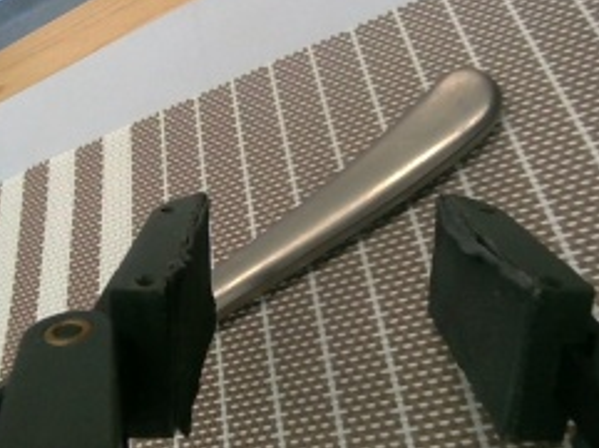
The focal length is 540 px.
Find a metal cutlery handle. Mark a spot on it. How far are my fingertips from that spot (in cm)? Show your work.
Where the fingertips would meet: at (316, 246), depth ~ 11.2 cm
Metal cutlery handle: at (446, 125), depth ~ 12.1 cm
Ahead = object depth - fingertip depth = 12.1 - 11.2 = 0.9 cm
Right of the fingertips ~ 3.0 cm
Down from the fingertips ~ -2.6 cm
Distance = sqrt(ahead**2 + right**2 + down**2) = sqrt(0.9**2 + 3.0**2 + (-2.6)**2) = 4.1 cm
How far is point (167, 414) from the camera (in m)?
0.076
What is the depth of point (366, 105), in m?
0.138
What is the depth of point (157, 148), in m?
0.165
